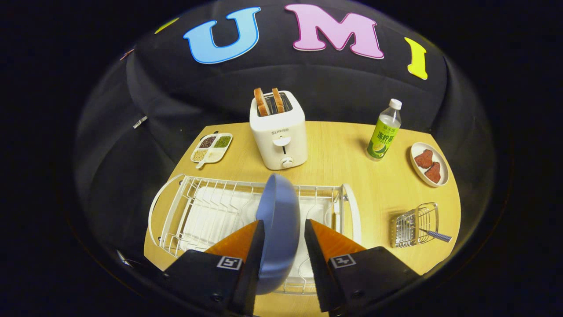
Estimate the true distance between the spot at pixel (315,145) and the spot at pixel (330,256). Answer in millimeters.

414 millimeters

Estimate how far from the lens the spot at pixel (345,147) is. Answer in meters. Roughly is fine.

0.43 meters

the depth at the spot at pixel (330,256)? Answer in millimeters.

75 millimeters

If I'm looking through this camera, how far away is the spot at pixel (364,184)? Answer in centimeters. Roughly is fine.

34 centimeters

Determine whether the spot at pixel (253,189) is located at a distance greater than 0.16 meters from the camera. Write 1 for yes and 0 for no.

1

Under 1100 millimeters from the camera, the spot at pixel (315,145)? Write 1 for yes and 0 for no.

1

